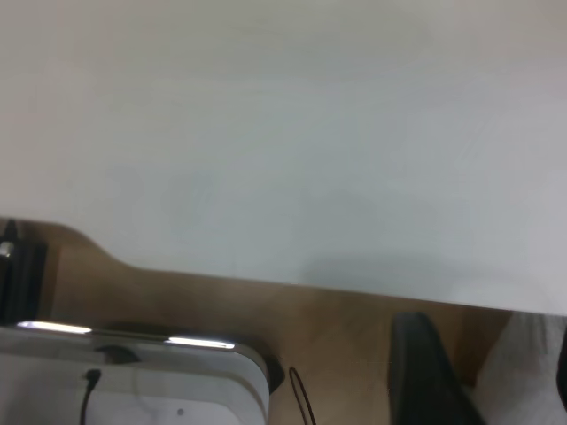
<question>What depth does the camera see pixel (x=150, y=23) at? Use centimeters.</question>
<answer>38.8 cm</answer>
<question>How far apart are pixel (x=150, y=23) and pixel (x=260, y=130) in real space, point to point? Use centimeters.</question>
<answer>11.0 cm</answer>
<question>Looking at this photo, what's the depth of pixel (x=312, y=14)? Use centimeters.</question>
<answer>38.8 cm</answer>
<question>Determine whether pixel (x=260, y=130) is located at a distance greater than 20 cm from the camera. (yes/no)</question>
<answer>yes</answer>
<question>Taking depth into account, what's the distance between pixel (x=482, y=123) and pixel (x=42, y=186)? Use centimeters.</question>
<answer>31.2 cm</answer>
